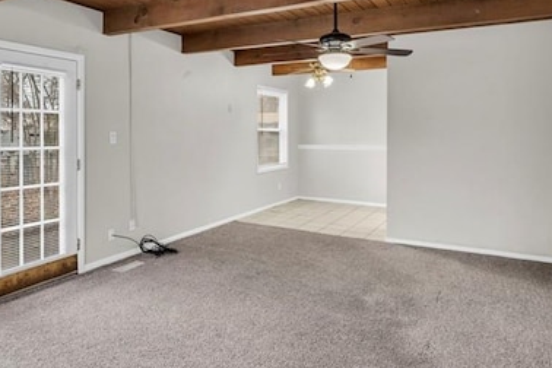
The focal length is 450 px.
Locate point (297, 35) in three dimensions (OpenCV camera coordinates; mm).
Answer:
(219, -1614, 4760)

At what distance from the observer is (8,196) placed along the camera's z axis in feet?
11.5

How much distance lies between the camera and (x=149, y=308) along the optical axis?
3.47 m

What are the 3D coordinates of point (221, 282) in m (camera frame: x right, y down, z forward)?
(-0.51, 0.87, 4.10)

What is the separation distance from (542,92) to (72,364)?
4.81m

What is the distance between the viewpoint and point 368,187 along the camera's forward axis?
27.2 ft

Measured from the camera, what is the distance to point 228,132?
6.42 meters

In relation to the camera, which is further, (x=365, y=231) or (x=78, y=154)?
(x=365, y=231)

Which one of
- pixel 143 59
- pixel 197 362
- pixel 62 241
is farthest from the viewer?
pixel 143 59

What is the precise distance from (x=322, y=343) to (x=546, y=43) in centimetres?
383

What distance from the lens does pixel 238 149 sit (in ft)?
22.0

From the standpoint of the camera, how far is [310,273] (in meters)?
4.41

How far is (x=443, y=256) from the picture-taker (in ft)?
16.6

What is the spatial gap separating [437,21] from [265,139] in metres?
4.28

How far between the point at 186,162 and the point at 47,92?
212 centimetres

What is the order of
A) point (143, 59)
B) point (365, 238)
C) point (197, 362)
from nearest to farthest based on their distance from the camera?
point (197, 362), point (143, 59), point (365, 238)

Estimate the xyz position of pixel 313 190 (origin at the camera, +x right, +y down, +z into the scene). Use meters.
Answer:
(0.68, 0.10, 8.75)

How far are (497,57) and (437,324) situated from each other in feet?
9.83

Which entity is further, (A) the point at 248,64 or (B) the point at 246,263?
(A) the point at 248,64

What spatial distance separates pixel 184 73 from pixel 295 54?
1.49m

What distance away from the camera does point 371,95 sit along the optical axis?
26.7 ft

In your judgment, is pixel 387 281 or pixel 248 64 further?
pixel 248 64

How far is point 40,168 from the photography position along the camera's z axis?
12.4 ft
